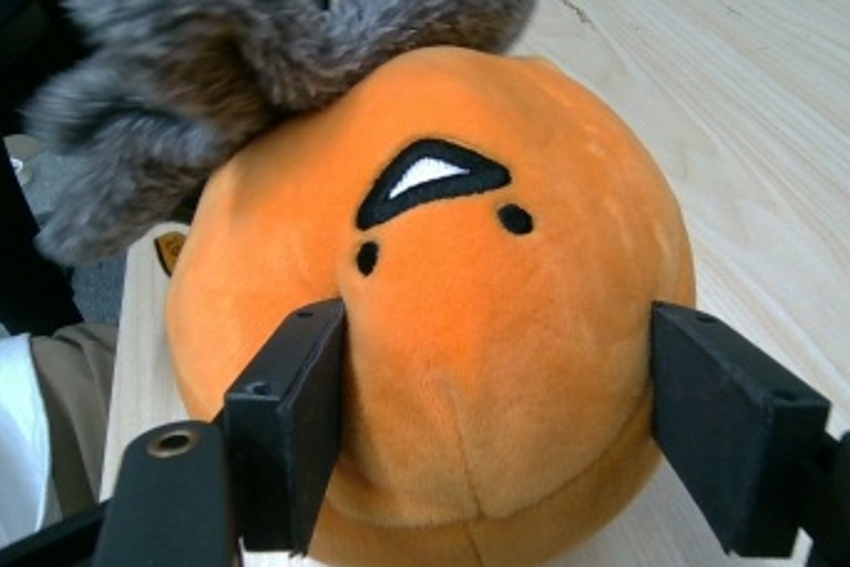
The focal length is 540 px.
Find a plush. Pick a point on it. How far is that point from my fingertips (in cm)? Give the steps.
Where the fingertips would meet: at (487, 330), depth ≈ 11.2 cm
Plush: at (458, 202), depth ≈ 8.9 cm
Forward = object depth − fingertip depth = 8.9 − 11.2 = -2.3 cm
Right of the fingertips ≈ -0.7 cm
Down from the fingertips ≈ -2.2 cm
Straight-line distance = √(forward² + right² + down²) = √((-2.3)² + (-0.7)² + (-2.2)²) = 3.3 cm
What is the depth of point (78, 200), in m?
0.143
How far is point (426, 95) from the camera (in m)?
0.098
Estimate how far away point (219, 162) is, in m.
0.122
